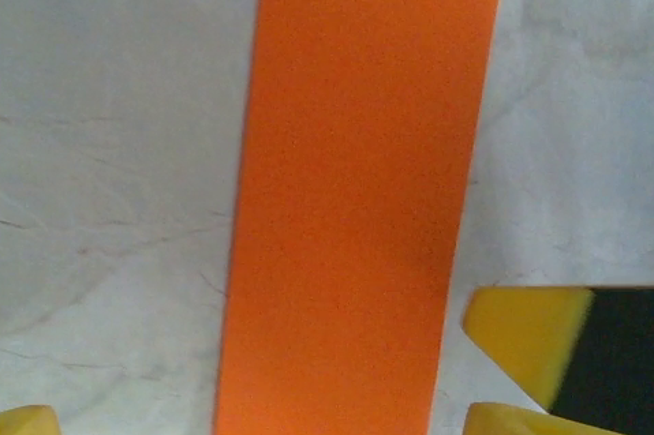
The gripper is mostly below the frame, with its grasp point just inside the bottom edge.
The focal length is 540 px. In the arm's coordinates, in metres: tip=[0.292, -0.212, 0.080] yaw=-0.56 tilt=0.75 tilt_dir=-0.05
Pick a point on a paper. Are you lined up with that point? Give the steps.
Paper: pixel (377, 7)
Going straight down, the gripper lands at: (110, 344)
Error right in the picture ≈ 0.098 m
Error up in the picture ≈ 0.100 m
Picture right, in the arm's axes = (cos(yaw), sin(yaw)) = (cos(-0.56), sin(-0.56)) = (0.847, -0.531)
Picture up, in the arm's axes = (-sin(yaw), cos(yaw)) = (0.531, 0.847)
Move = error right · picture right + error up · picture up = 0.098 · (0.847, -0.531) + 0.100 · (0.531, 0.847) = (0.136, 0.033) m
Goal = tip + move = (0.292, -0.212) + (0.136, 0.033) = (0.428, -0.179) m
Distance to move = √(0.136² + 0.033²) = 0.140 m
Lined up (within 0.02 m)? 0.140 ≥ 0.02, so no
